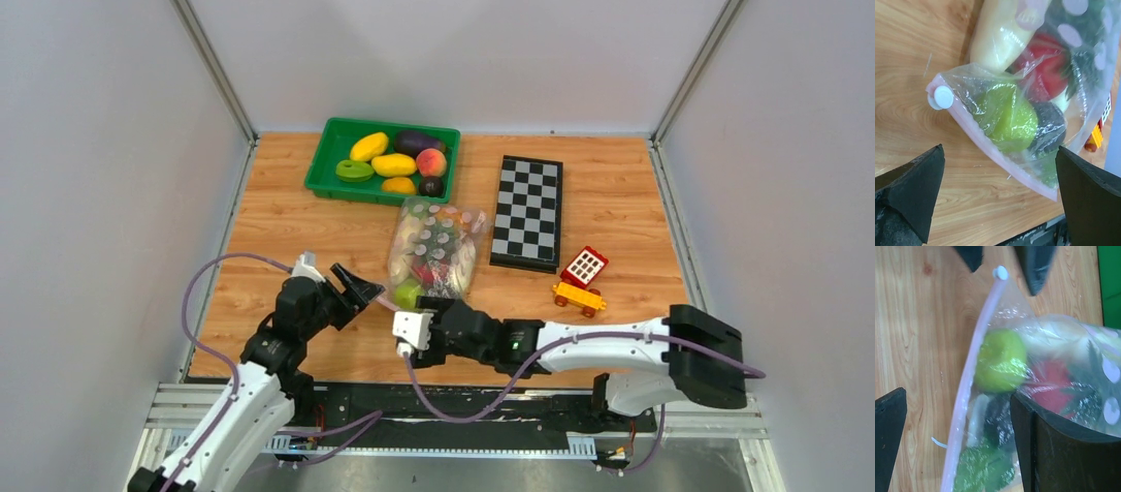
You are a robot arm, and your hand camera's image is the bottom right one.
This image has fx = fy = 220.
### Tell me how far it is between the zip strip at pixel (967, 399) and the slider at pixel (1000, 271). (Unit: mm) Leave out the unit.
145

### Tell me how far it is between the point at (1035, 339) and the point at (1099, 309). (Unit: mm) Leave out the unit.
256

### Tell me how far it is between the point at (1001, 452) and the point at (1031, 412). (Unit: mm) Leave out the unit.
128

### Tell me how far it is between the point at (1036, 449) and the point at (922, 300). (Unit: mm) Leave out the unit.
217

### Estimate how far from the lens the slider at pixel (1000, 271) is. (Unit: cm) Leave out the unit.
24.4

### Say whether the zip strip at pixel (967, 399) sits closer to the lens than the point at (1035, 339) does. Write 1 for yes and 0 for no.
1

